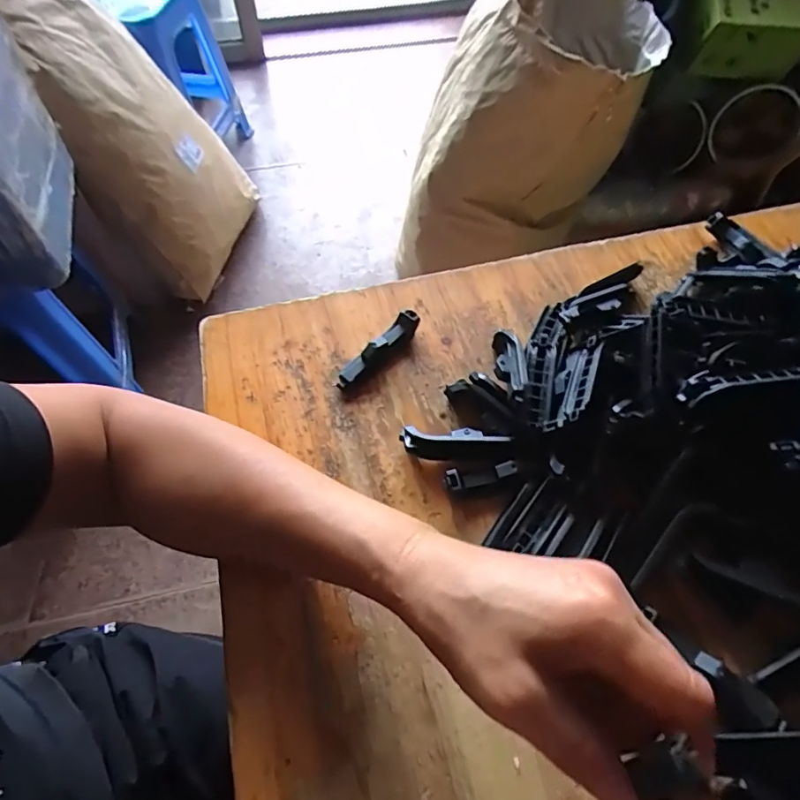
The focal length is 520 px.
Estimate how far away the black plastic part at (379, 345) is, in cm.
36.5
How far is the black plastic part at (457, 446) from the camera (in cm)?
33.0
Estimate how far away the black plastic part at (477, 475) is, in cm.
31.8
